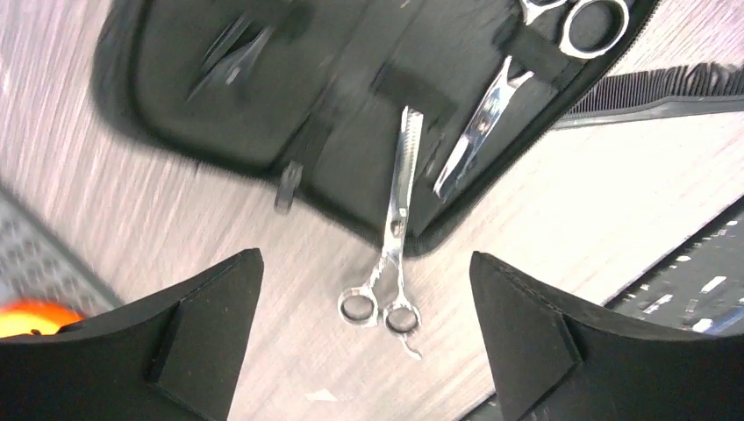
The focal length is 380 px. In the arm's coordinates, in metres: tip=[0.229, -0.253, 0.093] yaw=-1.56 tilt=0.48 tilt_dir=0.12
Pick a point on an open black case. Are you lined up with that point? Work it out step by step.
Open black case: pixel (202, 105)
Going straight down, the gripper lands at: (373, 192)
Error right in the picture ≈ -0.073 m
Error up in the picture ≈ 0.054 m
Picture right, in the arm's axes = (cos(yaw), sin(yaw)) = (cos(-1.56), sin(-1.56)) = (0.011, -1.000)
Picture up, in the arm's axes = (-sin(yaw), cos(yaw)) = (1.000, 0.011)
Move = error right × picture right + error up × picture up = -0.073 × (0.011, -1.000) + 0.054 × (1.000, 0.011) = (0.053, 0.074) m
New position = tip + move = (0.229, -0.253) + (0.053, 0.074) = (0.282, -0.179) m
Distance to move = √(0.053² + 0.074²) = 0.091 m
Lined up (within 0.02 m)? 0.091 ≥ 0.02, so no
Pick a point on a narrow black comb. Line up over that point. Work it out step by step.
Narrow black comb: pixel (653, 92)
Going straight down, the gripper lands at: (373, 192)
Error right in the picture ≈ 0.143 m
Error up in the picture ≈ 0.057 m
Picture right, in the arm's axes = (cos(yaw), sin(yaw)) = (cos(-1.56), sin(-1.56)) = (0.011, -1.000)
Picture up, in the arm's axes = (-sin(yaw), cos(yaw)) = (1.000, 0.011)
Move = error right × picture right + error up × picture up = 0.143 × (0.011, -1.000) + 0.057 × (1.000, 0.011) = (0.059, -0.142) m
New position = tip + move = (0.229, -0.253) + (0.059, -0.142) = (0.288, -0.395) m
Distance to move = √(0.059² + (-0.142)²) = 0.154 m
Lined up before the move (within 0.02 m)? 0.154 ≥ 0.02, so no
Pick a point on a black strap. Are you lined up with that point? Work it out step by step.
Black strap: pixel (536, 54)
Going straight down, the gripper lands at: (373, 192)
Error right in the picture ≈ 0.078 m
Error up in the picture ≈ 0.075 m
Picture right, in the arm's axes = (cos(yaw), sin(yaw)) = (cos(-1.56), sin(-1.56)) = (0.011, -1.000)
Picture up, in the arm's axes = (-sin(yaw), cos(yaw)) = (1.000, 0.011)
Move = error right × picture right + error up × picture up = 0.078 × (0.011, -1.000) + 0.075 × (1.000, 0.011) = (0.076, -0.077) m
New position = tip + move = (0.229, -0.253) + (0.076, -0.077) = (0.305, -0.330) m
Distance to move = √(0.076² + (-0.077)²) = 0.108 m
Lined up (within 0.02 m)? 0.108 ≥ 0.02, so no
